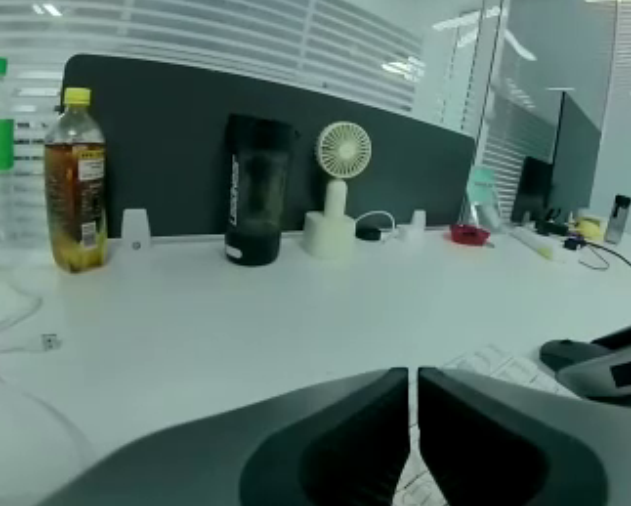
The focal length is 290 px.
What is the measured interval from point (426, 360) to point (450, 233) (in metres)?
0.501

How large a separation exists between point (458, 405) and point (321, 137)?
419 millimetres

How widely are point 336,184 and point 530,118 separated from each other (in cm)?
80.1

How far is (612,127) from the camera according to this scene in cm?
105.1

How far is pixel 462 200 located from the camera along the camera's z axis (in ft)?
2.199

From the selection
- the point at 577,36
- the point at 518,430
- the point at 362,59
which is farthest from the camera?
the point at 577,36

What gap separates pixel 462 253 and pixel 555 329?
0.902ft

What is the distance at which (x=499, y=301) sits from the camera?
35.8cm

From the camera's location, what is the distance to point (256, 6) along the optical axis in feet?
1.361

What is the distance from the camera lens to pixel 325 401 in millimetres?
83

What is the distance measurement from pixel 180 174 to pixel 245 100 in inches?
5.39

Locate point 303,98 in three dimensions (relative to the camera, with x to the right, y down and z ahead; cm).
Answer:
(-2.8, -24.0, 43.9)

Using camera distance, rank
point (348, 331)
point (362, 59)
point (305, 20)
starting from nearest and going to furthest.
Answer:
point (348, 331) < point (305, 20) < point (362, 59)

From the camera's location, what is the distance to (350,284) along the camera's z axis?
1.286 ft

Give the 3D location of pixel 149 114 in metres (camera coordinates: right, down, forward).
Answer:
(-0.227, -0.173, 0.364)

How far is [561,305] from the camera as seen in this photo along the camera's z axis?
34.5 cm

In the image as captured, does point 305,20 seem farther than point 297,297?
Yes

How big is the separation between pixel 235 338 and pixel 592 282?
25.28 inches

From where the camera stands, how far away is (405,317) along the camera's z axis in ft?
1.051

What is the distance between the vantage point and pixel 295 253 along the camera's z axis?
47.5 cm

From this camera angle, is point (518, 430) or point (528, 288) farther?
point (528, 288)

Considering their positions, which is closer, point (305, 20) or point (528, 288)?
point (528, 288)

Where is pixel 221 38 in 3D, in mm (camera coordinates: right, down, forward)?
(-170, -334, 418)
